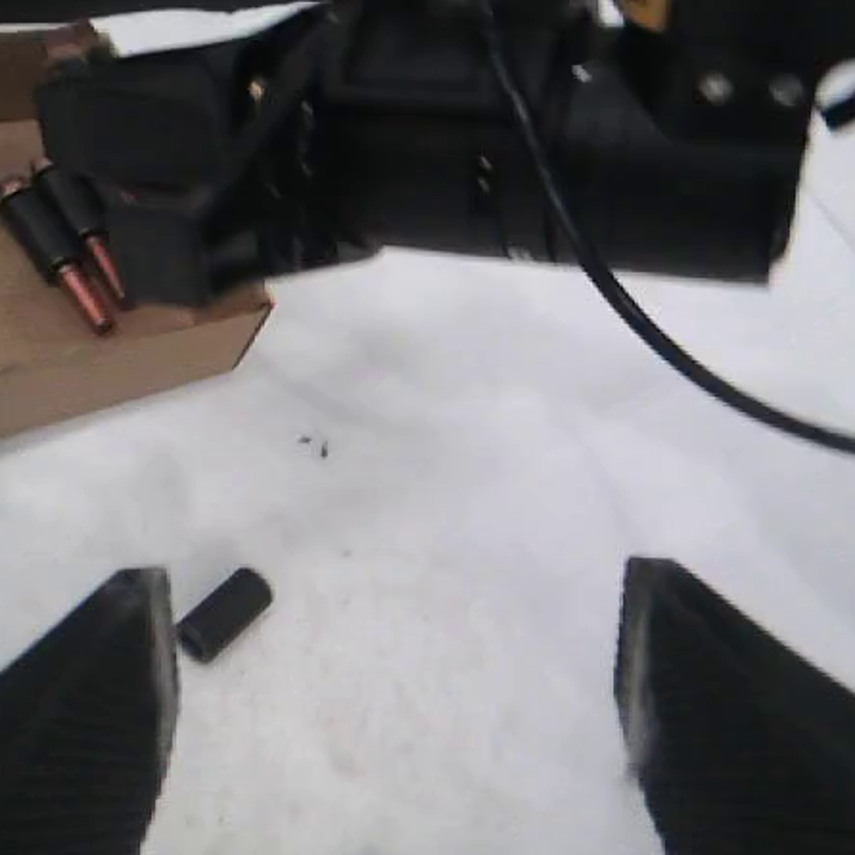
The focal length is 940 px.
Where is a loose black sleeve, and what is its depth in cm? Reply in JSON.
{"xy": [223, 614], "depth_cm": 32.6}
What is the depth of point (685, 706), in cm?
9.7
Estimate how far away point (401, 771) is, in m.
0.339
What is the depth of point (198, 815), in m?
0.303
